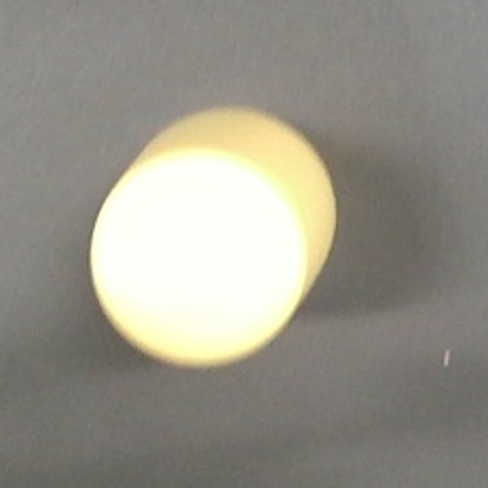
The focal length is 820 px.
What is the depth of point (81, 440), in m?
0.31
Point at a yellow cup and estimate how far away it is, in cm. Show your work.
Position in the image: (212, 239)
Opposite edges: (122, 176), (303, 296)
Apparent size = sqrt((303 - 122)**2 + (296 - 176)**2) = 217 px
Actual size ~ 5.7 cm
Distance from the camera = focal length * actual size / apparent size = 820 * 5.7 / 217 = 21.5 cm
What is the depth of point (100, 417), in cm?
30.8
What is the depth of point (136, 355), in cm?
30.3
